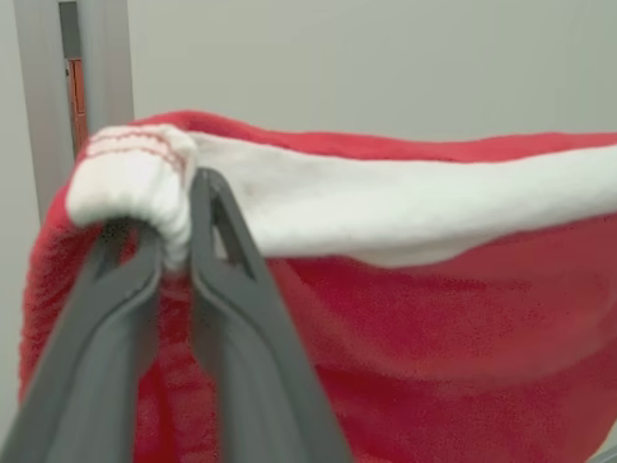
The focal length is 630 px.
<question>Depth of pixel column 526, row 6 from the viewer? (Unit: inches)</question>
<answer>about 26in</answer>
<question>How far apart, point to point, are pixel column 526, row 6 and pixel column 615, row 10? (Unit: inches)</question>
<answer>about 5in</answer>
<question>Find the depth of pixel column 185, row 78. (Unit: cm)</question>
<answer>about 48cm</answer>
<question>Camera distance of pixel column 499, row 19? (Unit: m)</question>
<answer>about 0.65m</answer>
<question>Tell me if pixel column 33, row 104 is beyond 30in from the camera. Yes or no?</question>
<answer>no</answer>
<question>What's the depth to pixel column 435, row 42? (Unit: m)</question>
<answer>about 0.61m</answer>
